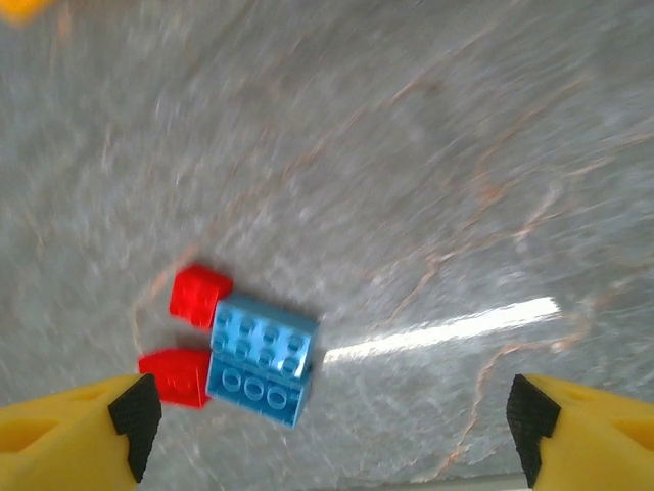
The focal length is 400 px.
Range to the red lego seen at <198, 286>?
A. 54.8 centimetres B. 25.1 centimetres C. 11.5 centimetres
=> B
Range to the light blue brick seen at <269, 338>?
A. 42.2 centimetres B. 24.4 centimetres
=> B
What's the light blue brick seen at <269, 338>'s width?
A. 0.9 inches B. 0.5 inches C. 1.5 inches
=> C
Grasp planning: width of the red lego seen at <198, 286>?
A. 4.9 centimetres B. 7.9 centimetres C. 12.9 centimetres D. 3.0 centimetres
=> D
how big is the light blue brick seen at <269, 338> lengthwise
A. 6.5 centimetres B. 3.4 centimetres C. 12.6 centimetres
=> A
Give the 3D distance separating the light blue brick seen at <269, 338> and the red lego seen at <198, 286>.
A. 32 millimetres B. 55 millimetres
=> B
